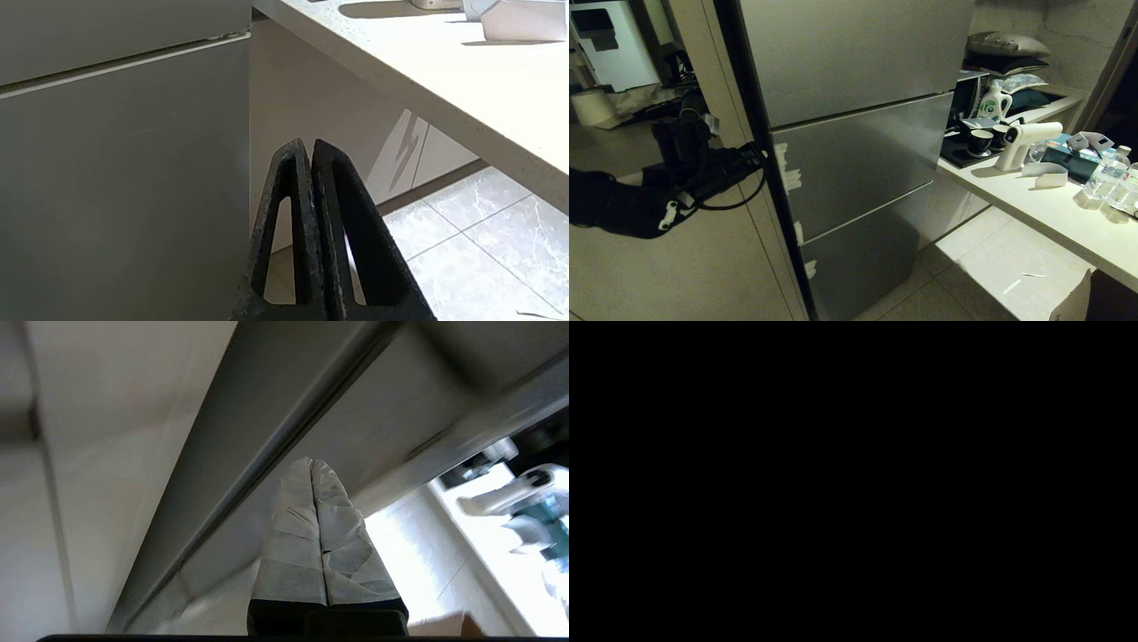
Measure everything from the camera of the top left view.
<question>Compute the depth of the white counter at 539,118 in camera coordinates. I need it in cm.</question>
<answer>Roughly 54.6 cm.</answer>
<question>What's the depth of point 523,224 in this frame, in cm?</question>
<answer>Roughly 162.5 cm.</answer>
<question>Between the white counter at 539,118 and point 167,151, what's the distance, in cm?</question>
<answer>Roughly 57.9 cm.</answer>
<question>Work out how far point 106,43 is from point 433,68. I need it in cm.</question>
<answer>Roughly 45.1 cm.</answer>
